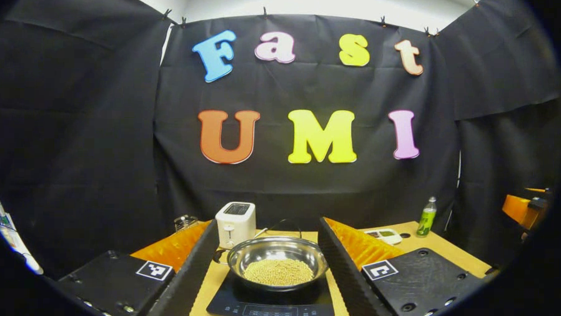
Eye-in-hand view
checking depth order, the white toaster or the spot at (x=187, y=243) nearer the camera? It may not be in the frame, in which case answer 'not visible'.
The spot at (x=187, y=243)
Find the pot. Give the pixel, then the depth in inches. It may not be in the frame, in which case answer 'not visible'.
(x=277, y=263), 19 inches
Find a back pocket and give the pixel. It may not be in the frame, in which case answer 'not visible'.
not visible
